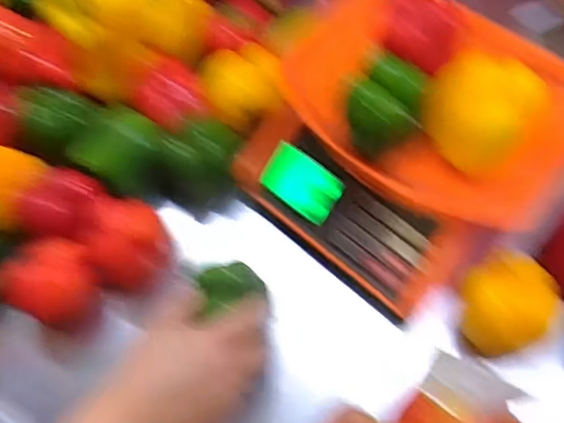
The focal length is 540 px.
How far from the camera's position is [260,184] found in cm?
57.8

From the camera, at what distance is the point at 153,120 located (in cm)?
62.0

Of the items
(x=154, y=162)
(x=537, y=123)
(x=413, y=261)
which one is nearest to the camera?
(x=537, y=123)

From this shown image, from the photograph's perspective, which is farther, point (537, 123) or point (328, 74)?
point (328, 74)

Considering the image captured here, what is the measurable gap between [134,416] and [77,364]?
0.708ft

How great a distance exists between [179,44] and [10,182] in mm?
250

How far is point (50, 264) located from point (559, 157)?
48.4cm

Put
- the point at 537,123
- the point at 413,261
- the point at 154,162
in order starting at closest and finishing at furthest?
1. the point at 537,123
2. the point at 413,261
3. the point at 154,162

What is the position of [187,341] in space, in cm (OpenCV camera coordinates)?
(-6.9, 9.6, 41.4)

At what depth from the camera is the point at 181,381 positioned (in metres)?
0.400

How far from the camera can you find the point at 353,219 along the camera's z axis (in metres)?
0.540

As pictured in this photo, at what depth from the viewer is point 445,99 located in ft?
1.477

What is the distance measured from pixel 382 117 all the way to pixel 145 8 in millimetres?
339

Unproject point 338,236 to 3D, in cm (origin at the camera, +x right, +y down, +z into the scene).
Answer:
(5.8, 2.5, 54.9)

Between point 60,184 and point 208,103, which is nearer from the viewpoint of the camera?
point 60,184

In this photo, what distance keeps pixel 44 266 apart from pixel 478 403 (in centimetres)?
40.7

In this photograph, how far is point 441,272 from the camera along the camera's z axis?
0.506 m

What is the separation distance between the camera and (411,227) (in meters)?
0.511

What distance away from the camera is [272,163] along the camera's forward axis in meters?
0.571

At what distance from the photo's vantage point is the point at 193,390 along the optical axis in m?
0.404

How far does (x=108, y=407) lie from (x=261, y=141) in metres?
0.307

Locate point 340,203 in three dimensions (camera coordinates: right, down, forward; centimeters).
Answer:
(6.0, -0.8, 55.1)

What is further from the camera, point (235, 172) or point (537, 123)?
point (235, 172)
